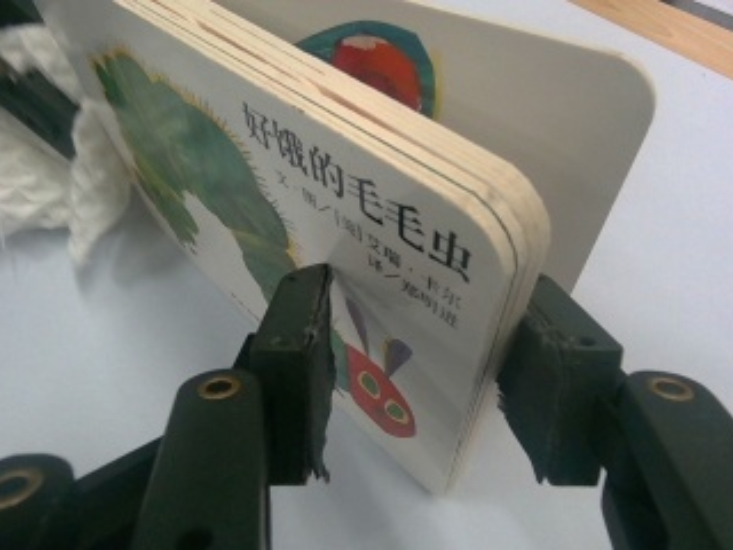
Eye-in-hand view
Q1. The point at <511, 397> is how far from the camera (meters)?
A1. 0.086 meters.

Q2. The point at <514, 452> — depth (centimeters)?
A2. 16.7 centimeters.

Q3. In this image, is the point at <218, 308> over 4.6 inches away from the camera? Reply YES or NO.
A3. YES.

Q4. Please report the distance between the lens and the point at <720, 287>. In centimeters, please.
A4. 20.4 centimeters.

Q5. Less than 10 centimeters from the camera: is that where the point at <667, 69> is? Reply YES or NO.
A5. NO.

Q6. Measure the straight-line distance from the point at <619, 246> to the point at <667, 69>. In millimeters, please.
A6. 159 millimeters.

